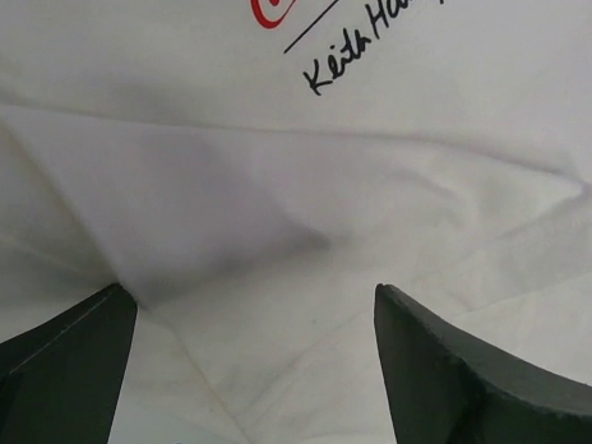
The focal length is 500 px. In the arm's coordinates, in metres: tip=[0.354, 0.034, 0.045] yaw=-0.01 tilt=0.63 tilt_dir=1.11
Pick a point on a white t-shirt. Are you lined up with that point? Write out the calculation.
White t-shirt: pixel (253, 112)
Where the gripper would land if lowered vertically: (226, 253)
Offset right in the image: about 0.009 m
Offset up in the image: about 0.050 m
Image right, in the arm's axes = (cos(yaw), sin(yaw)) = (cos(-0.01), sin(-0.01)) = (1.000, -0.010)
Image up, in the arm's axes = (-sin(yaw), cos(yaw)) = (0.010, 1.000)
Move = offset right * image right + offset up * image up = 0.009 * (1.000, -0.010) + 0.050 * (0.010, 1.000) = (0.009, 0.050) m
Target = tip + move = (0.354, 0.034) + (0.009, 0.050) = (0.363, 0.084) m
Length of the move = sqrt(0.009^2 + 0.050^2) = 0.051 m
Lined up (within 0.02 m)? 0.051 >= 0.02, so no
